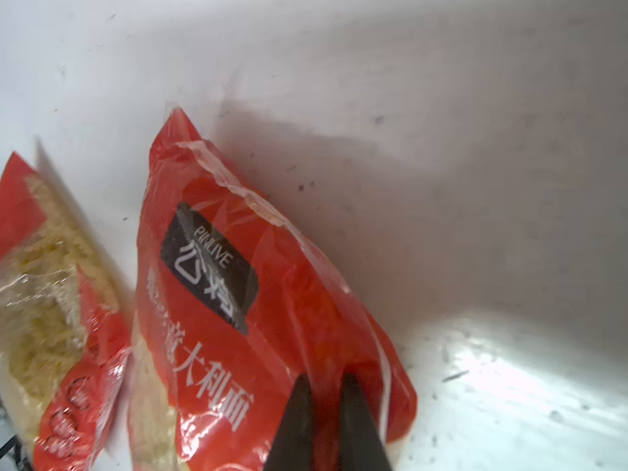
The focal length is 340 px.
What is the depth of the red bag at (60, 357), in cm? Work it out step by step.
True size ≈ 23.4 cm
Opposite edges: (3, 173), (93, 463)
Size in pixels = √((93 − 3)² + (463 − 173)²) = 304 px
Depth = focal length × true size ÷ size in pixels = 340 × 23.4 ÷ 304 = 26.2 cm
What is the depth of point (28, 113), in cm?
32.6
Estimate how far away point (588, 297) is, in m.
0.10
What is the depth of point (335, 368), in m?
0.09
